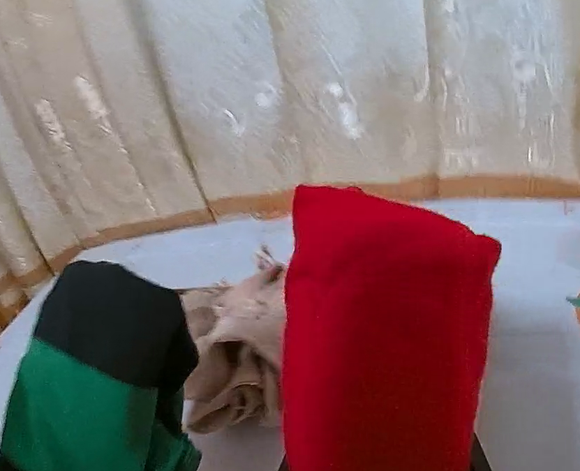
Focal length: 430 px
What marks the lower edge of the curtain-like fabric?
A brownish-orange band runs along its lower edge.
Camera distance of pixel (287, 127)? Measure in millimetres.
506
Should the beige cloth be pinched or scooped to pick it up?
Pinched
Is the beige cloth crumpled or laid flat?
crumpled
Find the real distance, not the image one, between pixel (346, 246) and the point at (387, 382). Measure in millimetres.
32
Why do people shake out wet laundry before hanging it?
Shaking it out loosens wrinkles and helps it dry more evenly.
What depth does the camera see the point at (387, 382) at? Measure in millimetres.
85
